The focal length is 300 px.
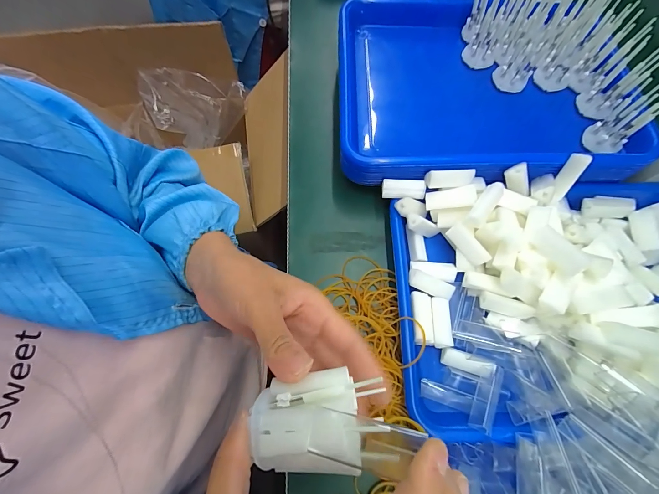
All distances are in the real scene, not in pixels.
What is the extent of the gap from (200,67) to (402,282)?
0.61 metres

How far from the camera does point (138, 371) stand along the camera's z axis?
0.20 metres

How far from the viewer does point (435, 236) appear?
1.115 feet

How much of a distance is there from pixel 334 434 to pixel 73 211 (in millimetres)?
211

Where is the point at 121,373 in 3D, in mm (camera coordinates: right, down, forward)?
(-135, 82, 196)

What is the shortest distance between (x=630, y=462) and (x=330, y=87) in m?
0.49

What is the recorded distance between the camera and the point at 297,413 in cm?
15.2

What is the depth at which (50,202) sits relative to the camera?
0.19 m

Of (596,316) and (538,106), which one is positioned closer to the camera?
(596,316)

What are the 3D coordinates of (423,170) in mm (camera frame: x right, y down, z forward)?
(97, -79, 311)

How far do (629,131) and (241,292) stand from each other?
0.41 m

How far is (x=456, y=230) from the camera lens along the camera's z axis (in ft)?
0.99

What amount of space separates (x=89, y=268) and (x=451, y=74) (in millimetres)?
433

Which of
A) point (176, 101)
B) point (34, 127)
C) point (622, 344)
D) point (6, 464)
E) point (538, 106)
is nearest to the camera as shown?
point (6, 464)

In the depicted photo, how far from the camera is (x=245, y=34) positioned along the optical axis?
3.034 ft

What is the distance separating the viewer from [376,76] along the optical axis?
0.37 m

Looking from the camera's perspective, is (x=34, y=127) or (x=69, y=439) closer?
(x=69, y=439)

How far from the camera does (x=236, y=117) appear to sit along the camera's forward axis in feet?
2.22

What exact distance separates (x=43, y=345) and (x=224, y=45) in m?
0.60

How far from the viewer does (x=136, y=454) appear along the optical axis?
0.665 feet

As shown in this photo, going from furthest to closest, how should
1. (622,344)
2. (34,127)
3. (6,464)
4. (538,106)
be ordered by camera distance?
1. (538,106)
2. (622,344)
3. (34,127)
4. (6,464)

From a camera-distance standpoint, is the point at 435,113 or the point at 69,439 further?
the point at 435,113

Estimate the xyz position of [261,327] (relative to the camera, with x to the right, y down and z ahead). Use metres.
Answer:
(-0.042, 0.049, 0.185)
